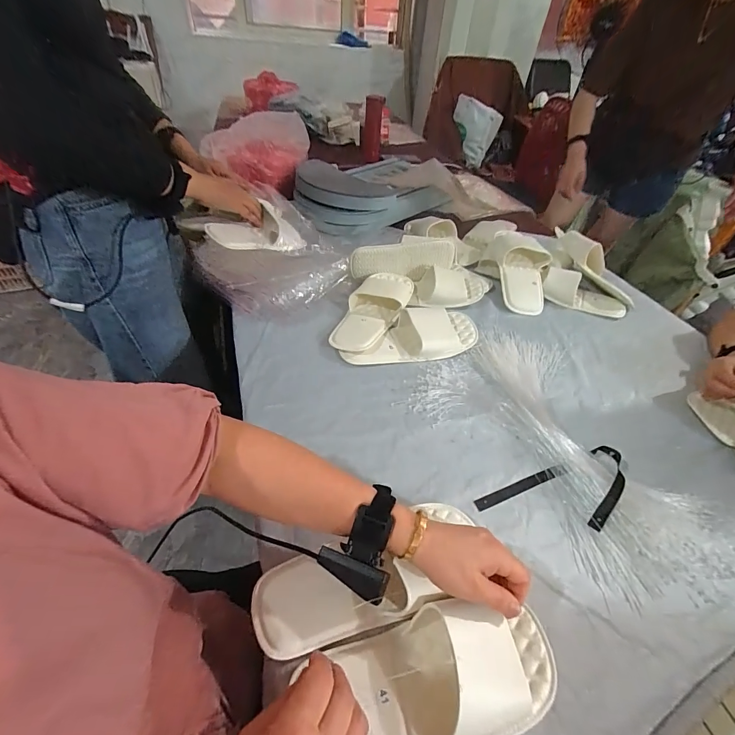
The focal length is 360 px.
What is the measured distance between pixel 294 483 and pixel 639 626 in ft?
1.326

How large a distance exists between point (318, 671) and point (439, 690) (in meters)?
0.153

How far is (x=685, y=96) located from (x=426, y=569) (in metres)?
1.575

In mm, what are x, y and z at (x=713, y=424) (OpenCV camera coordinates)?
(563, 92, 584)

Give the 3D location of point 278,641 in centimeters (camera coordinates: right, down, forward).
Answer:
(-8.6, 26.6, 34.8)

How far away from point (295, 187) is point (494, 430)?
0.861 metres

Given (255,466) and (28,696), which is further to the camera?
(255,466)

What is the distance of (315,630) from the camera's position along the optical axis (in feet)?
1.173

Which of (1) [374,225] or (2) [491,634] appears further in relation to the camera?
(1) [374,225]

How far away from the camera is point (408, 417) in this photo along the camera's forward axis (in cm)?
56.8

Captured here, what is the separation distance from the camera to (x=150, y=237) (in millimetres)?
654

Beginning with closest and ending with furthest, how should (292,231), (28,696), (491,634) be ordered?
(28,696) → (491,634) → (292,231)

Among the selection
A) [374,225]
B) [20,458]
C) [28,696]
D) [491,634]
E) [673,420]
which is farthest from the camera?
[374,225]

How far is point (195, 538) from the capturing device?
1.021 metres

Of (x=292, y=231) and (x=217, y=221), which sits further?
(x=292, y=231)

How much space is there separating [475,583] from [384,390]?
32.6 cm

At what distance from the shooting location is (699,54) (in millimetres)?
1017

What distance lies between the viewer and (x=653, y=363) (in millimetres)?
699

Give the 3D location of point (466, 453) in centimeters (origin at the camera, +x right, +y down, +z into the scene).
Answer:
(14.6, 12.6, 52.8)

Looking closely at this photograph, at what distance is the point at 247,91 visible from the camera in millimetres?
1802

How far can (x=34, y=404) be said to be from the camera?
0.753 feet

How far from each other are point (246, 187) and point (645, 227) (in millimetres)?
1468

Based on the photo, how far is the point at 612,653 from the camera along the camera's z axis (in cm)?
37.0
